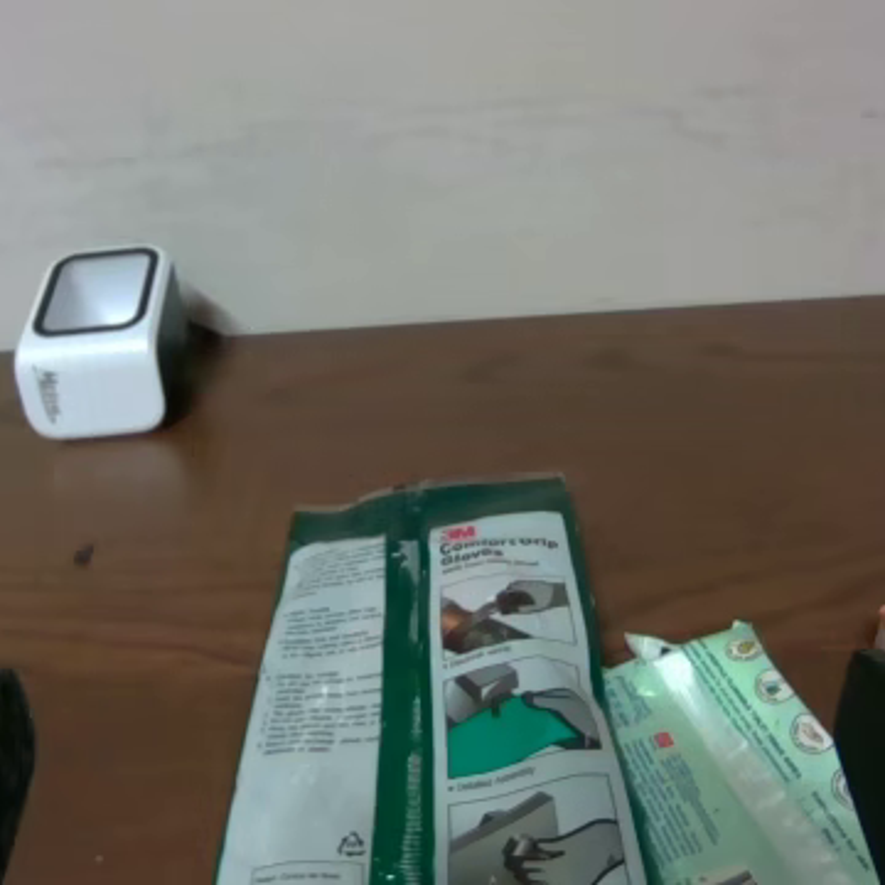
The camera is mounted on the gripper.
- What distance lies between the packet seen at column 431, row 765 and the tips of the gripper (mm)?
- Around 184 mm to the packet seen at column 431, row 765.
